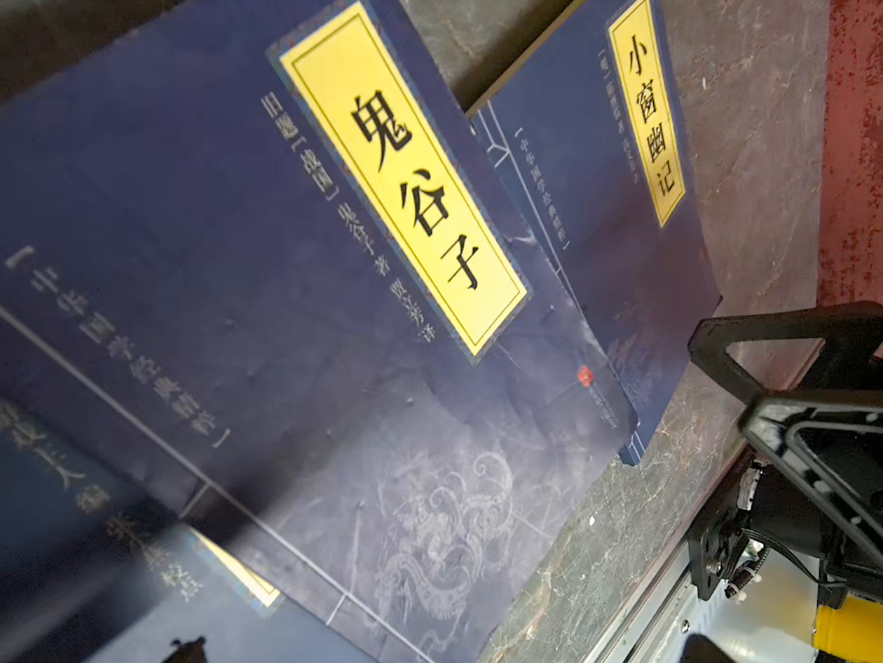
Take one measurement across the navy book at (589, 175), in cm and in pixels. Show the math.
Physical span: about 19.3 cm
Endpoints: (560, 17), (641, 455)
Span in pixels = sqrt((641 - 560)^2 + (455 - 17)^2) = 445 px
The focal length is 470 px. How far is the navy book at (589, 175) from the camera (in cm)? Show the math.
Depth = focal length * physical span / span in pixels = 470 * 19.3 / 445 = 20.4 cm
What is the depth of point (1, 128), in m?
0.08
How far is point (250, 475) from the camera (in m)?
0.12
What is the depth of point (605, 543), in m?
0.28
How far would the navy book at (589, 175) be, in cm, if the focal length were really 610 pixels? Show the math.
Depth = focal length * physical span / span in pixels = 610 * 19.3 / 445 = 26.5 cm
